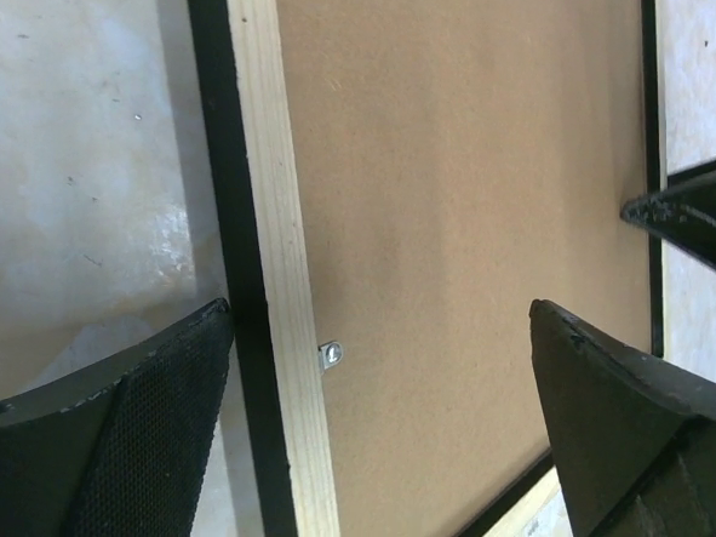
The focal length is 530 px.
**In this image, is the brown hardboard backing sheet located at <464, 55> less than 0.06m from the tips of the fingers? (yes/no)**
no

